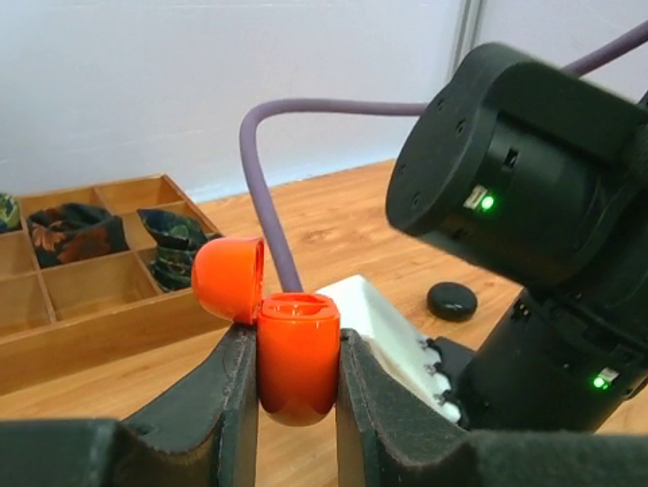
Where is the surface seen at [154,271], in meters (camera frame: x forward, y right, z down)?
(0.472, -0.154, 0.026)

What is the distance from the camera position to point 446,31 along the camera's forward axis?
910 mm

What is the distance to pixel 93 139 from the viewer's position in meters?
0.615

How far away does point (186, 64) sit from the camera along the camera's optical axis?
25.50 inches

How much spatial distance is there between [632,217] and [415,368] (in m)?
0.097

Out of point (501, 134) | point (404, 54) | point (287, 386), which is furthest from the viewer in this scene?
point (404, 54)

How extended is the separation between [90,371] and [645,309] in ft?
1.270

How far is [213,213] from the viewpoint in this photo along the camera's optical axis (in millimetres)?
679

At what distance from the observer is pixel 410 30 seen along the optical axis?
858 millimetres

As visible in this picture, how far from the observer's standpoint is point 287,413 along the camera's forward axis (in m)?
0.122

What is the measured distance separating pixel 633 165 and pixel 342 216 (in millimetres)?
536

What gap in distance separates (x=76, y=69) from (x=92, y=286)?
0.835ft

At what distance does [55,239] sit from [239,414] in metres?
0.431

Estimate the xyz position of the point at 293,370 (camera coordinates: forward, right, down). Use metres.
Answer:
(0.118, -0.007, 0.029)

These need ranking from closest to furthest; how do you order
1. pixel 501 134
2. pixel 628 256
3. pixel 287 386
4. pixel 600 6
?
pixel 287 386
pixel 501 134
pixel 628 256
pixel 600 6

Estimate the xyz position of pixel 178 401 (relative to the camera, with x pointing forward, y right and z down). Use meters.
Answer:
(0.085, -0.024, 0.026)

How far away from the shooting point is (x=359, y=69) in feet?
2.703

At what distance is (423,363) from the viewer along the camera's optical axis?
0.747ft

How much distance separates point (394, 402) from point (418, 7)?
2.845 ft

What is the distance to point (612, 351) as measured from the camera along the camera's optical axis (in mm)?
190

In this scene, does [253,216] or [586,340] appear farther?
[253,216]

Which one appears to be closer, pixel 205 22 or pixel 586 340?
pixel 586 340

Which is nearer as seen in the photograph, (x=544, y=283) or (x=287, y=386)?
(x=287, y=386)
